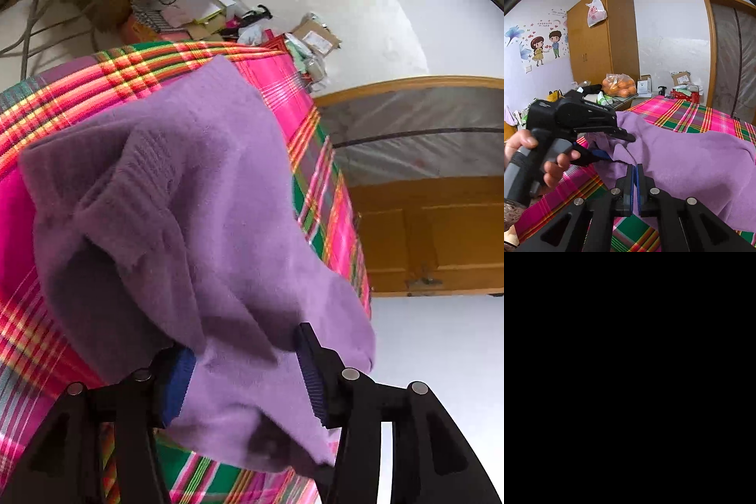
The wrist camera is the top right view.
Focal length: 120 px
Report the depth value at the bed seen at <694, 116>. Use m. Approx. 0.374m
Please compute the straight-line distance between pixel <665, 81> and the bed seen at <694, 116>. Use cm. Approx. 119.7cm
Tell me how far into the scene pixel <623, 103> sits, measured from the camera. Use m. Approx. 0.901m
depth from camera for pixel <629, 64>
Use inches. Approx. 52.0in
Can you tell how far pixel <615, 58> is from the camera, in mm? Approx. 1113mm
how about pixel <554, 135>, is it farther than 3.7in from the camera Yes
